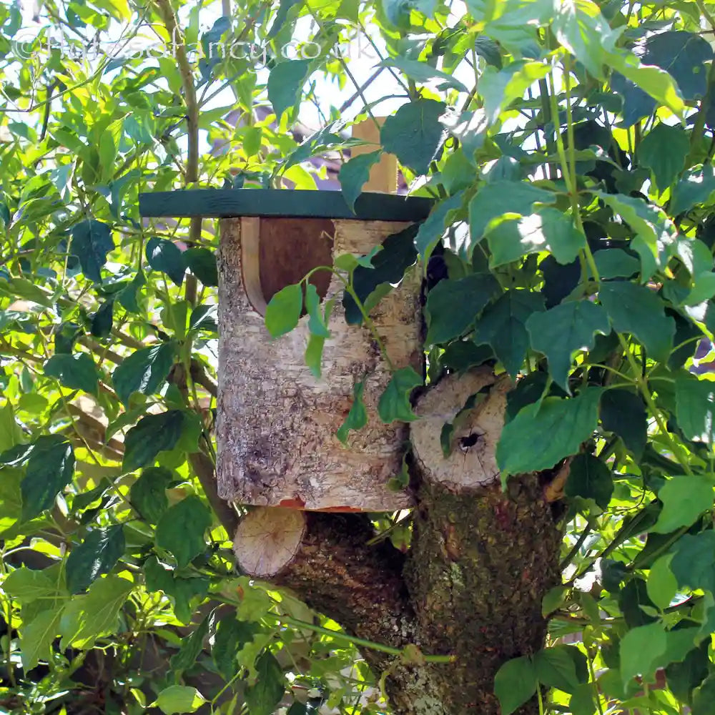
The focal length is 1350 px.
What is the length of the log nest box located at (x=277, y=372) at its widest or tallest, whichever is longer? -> around 25.3 cm
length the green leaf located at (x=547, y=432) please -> It's 7.7 cm long.
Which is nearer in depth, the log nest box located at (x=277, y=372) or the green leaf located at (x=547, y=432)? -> Closer: the green leaf
